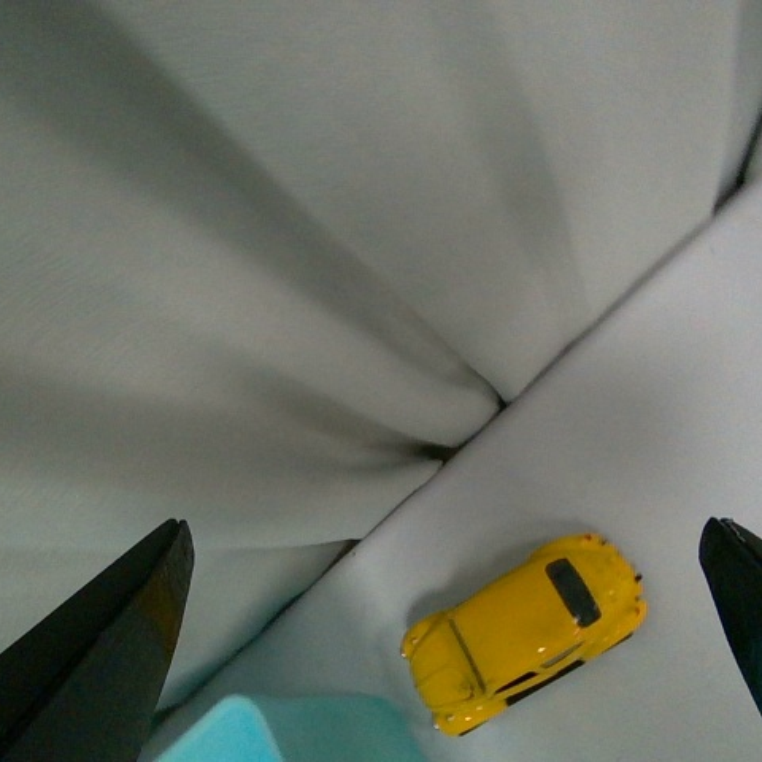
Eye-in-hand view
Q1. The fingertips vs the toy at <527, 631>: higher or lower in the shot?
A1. Higher.

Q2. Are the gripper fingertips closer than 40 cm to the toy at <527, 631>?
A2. Yes.

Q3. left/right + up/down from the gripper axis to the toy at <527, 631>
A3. Right 4.7 cm, down 12.8 cm.

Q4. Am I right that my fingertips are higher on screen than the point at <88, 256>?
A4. No.

